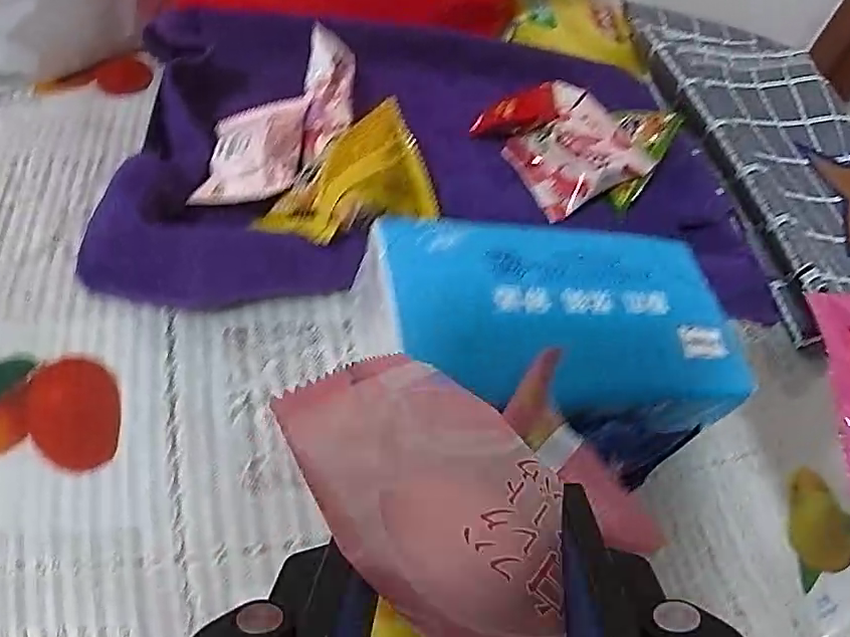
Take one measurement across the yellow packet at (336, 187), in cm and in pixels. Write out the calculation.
True span ≈ 8.4 cm
Endpoints: (257, 220), (419, 154)
Apparent span = sqrt((419 - 257)^2 + (220 - 154)^2) = 175 px
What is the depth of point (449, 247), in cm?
23.0
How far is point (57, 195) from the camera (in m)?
0.259
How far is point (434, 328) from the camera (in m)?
0.209
